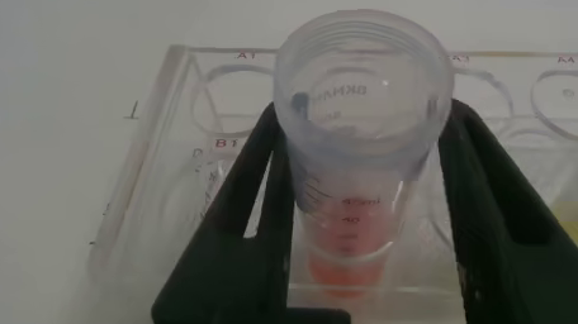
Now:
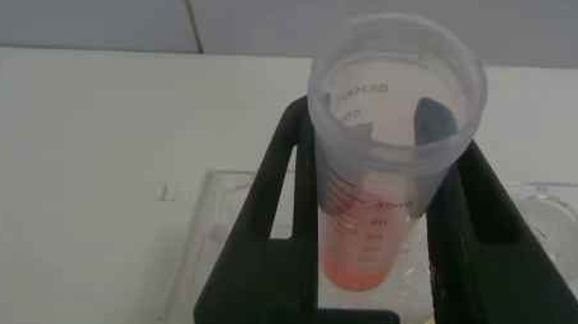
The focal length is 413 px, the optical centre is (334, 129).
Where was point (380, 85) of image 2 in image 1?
moved
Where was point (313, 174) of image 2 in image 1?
on the gripper
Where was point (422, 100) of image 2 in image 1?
moved
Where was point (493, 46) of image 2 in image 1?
out of view
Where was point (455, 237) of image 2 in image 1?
on the gripper
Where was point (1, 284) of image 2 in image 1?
out of view
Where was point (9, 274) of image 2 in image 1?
out of view
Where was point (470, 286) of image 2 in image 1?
on the gripper
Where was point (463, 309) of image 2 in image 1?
on the gripper
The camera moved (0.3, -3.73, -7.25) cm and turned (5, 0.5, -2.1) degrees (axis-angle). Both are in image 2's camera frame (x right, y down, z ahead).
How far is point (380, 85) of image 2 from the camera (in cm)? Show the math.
In image 1: it moved, so can't triangulate
Estimated depth ≈ 11.4 cm
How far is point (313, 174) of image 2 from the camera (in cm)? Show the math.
In image 1: it moves with the camera, so can't triangulate
Estimated depth ≈ 10.0 cm
